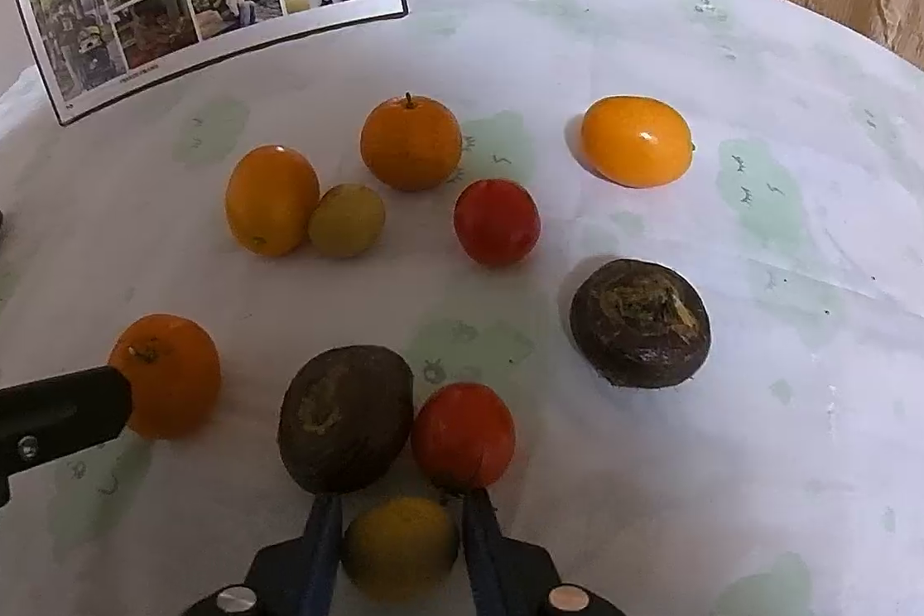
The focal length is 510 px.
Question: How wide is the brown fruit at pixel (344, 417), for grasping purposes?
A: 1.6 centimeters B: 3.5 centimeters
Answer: B

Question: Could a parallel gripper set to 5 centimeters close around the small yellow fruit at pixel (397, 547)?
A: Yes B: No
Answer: A

